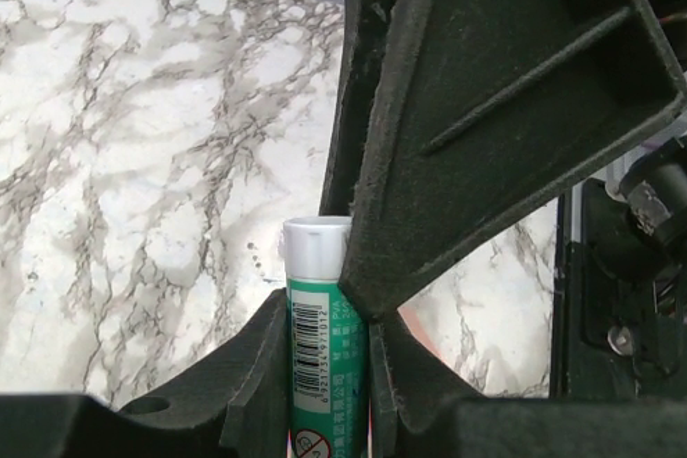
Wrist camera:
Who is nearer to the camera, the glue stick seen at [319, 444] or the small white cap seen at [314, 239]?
glue stick
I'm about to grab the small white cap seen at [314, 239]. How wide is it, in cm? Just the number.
1.4
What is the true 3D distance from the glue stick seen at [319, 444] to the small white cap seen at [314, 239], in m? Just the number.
0.077
